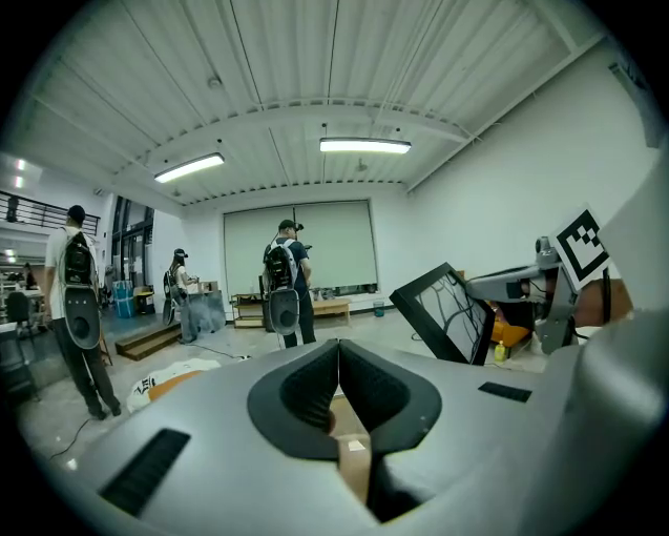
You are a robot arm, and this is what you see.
Q1. Ranking the surface at [229, 306] and the surface at [259, 149] by distance from the camera, which comes out farther?
A: the surface at [259, 149]
B: the surface at [229, 306]
A1. B: the surface at [229, 306]

Q2. If I'm looking through this camera, how far away is the surface at [263, 144]?
A: 2.0 m
B: 3.6 m
C: 1.1 m
D: 0.6 m
A2. A: 2.0 m

Q3. between the surface at [232, 351] and the surface at [321, 287] which is further from camera
A: the surface at [232, 351]
B: the surface at [321, 287]
A3. B: the surface at [321, 287]

Q4. Could you estimate how far the surface at [314, 290] is from the camera?
A: 3.7 m
B: 1.8 m
C: 14.8 m
D: 7.4 m
A4. A: 3.7 m

Q5. Camera distance of the surface at [370, 230]?
A: 3.9 m
B: 1.8 m
C: 2.7 m
D: 5.8 m
A5. A: 3.9 m

